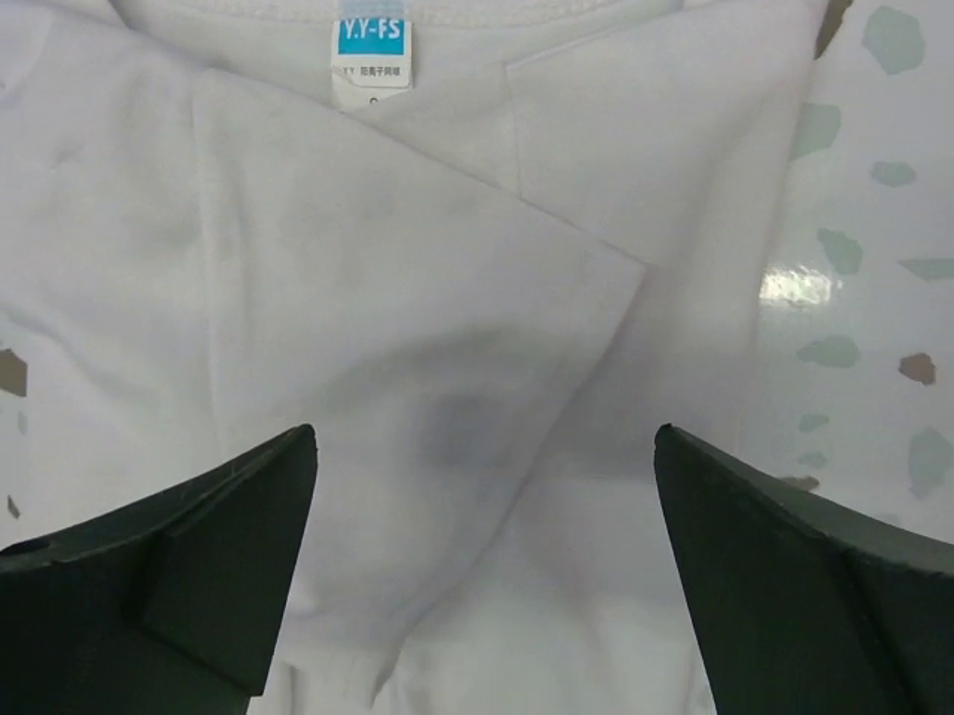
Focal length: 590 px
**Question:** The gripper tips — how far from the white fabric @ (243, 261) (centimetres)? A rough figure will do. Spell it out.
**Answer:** ten centimetres

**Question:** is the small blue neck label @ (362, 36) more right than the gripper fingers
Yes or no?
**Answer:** no

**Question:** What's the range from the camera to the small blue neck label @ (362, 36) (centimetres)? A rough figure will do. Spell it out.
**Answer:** eighteen centimetres

